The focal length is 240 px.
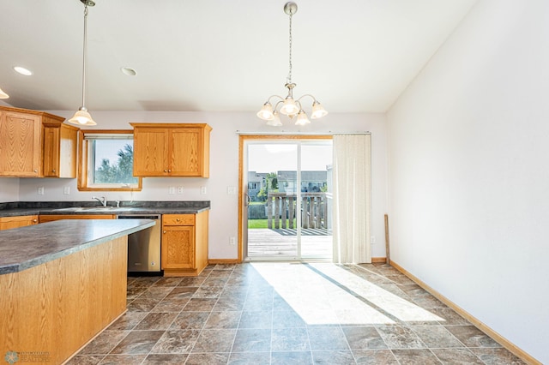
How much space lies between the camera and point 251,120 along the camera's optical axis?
3.85 metres

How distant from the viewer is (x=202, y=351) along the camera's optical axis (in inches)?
68.6

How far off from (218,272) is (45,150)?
299cm

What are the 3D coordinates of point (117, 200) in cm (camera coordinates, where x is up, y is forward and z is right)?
(-29, 372, -243)

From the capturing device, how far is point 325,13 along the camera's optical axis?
2287 mm

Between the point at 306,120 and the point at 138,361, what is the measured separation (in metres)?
2.17

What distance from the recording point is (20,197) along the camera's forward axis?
3.70 m

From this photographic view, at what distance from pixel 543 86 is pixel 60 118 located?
17.3ft

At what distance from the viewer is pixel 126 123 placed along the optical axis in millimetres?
3795

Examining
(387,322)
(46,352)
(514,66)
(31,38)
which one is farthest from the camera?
(31,38)

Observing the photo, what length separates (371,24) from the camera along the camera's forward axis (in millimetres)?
2410

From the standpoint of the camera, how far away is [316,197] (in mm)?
4195

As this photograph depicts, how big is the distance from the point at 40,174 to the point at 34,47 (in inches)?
65.1

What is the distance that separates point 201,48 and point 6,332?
2793 mm

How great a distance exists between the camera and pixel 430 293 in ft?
8.82

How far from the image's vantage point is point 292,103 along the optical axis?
1.78 meters

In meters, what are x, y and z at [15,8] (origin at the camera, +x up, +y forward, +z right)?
(1.66, 2.28, -2.46)

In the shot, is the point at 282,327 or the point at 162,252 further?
the point at 162,252

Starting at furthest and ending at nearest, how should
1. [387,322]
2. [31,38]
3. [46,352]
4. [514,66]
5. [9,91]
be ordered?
[9,91] > [31,38] > [387,322] > [514,66] > [46,352]

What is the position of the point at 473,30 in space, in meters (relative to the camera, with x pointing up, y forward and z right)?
(1.36, 2.14, 1.79)

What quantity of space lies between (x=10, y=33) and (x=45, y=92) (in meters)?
1.02

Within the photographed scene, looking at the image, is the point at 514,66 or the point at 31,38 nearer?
the point at 514,66
